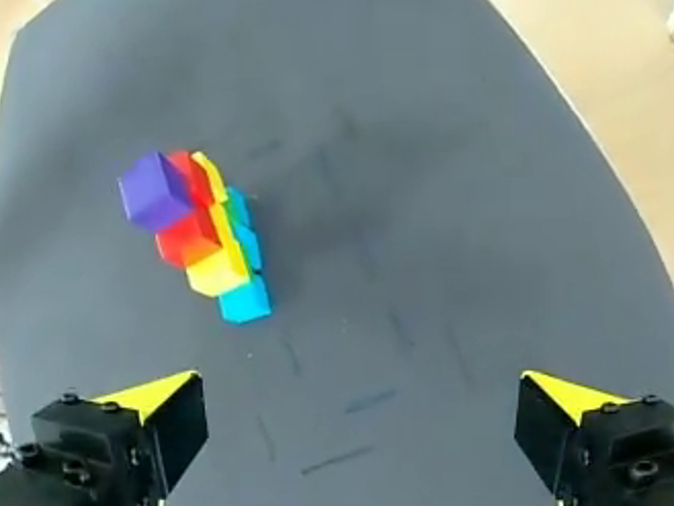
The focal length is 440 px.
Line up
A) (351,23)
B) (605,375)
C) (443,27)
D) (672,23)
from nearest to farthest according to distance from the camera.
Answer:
1. (605,375)
2. (443,27)
3. (351,23)
4. (672,23)

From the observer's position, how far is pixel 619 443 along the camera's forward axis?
61 millimetres

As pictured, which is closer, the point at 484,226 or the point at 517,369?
the point at 517,369

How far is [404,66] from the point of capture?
14.59 inches

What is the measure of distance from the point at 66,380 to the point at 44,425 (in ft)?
1.283

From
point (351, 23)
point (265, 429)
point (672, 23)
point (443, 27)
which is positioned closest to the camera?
point (265, 429)

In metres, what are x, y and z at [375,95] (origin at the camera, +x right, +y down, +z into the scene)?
(0.033, -0.141, 0.370)

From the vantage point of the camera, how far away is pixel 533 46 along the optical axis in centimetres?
112.6

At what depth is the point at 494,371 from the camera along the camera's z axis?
0.965 feet

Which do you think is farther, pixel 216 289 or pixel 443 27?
pixel 443 27

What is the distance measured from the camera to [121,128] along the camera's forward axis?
433 millimetres

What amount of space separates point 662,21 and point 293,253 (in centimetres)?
157.5

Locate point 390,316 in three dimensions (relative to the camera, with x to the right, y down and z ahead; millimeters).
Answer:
(39, 48, 321)

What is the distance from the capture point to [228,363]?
0.340m

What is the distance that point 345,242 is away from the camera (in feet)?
1.126

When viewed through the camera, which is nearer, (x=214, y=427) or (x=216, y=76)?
(x=214, y=427)

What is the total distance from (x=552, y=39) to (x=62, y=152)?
4.360 ft

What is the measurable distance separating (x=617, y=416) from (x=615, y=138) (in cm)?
123.3

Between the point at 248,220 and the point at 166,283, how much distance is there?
0.320 ft

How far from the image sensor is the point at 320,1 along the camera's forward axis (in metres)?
0.414

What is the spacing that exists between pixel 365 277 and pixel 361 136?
12.3cm

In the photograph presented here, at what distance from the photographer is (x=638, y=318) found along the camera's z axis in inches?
10.81

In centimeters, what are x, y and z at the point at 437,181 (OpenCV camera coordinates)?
(8.0, -5.7, 33.8)
